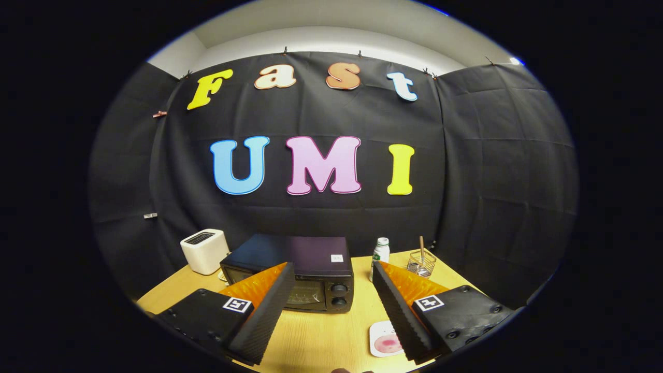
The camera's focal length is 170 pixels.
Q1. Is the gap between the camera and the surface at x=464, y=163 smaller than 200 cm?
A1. Yes

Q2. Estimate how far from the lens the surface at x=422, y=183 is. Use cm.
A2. 92.2 cm

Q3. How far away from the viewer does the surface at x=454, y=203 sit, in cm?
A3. 88.8 cm

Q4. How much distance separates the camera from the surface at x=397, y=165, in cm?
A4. 87.9 cm

